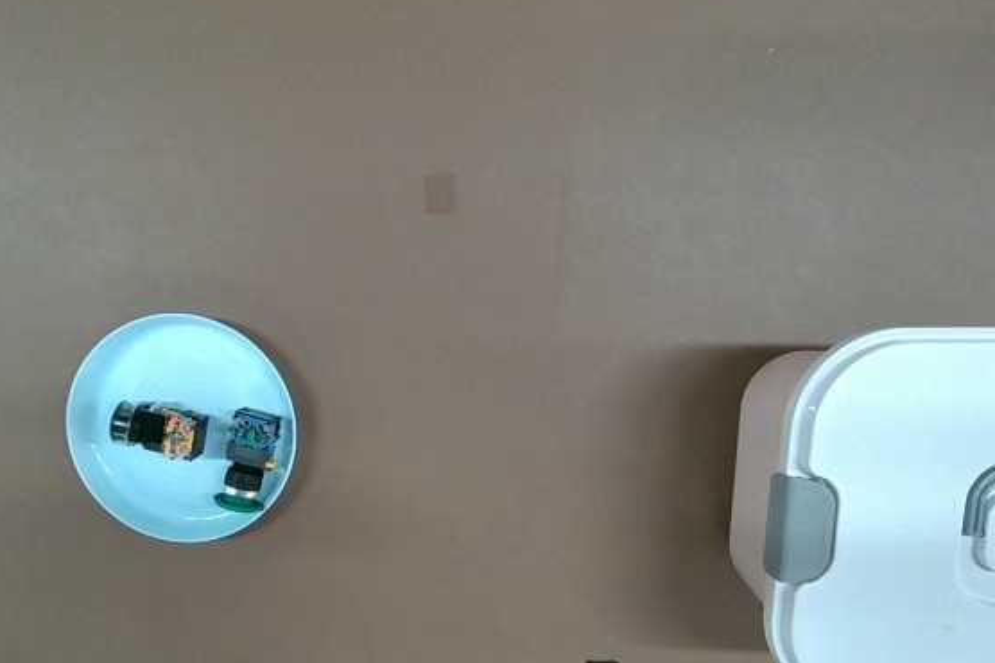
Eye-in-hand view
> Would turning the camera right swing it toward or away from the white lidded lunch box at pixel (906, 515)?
toward
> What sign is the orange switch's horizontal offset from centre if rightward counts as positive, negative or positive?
negative
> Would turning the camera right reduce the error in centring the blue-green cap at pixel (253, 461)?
no
